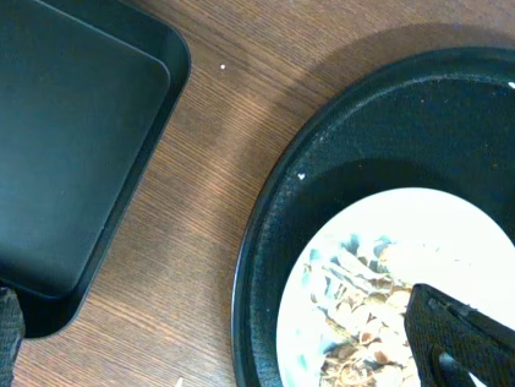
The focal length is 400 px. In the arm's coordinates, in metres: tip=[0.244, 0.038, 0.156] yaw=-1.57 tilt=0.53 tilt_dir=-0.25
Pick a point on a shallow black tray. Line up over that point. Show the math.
Shallow black tray: at (474, 123)
Going straight down, the gripper lands at: (177, 233)
Gap right in the picture ~ 0.218 m
Gap up in the picture ~ 0.080 m
Picture right, in the arm's axes = (cos(yaw), sin(yaw)) = (cos(-1.57), sin(-1.57)) = (0.001, -1.000)
Picture up, in the arm's axes = (-sin(yaw), cos(yaw)) = (1.000, 0.001)
Move = gap right * picture right + gap up * picture up = 0.218 * (0.001, -1.000) + 0.080 * (1.000, 0.001) = (0.080, -0.218) m
Goal = tip + move = (0.244, 0.038) + (0.080, -0.218) = (0.324, -0.180) m
Length of the move = sqrt(0.080**2 + (-0.218)**2) = 0.232 m
Lined up to begin with (within 0.02 m)? 0.232 >= 0.02, so no
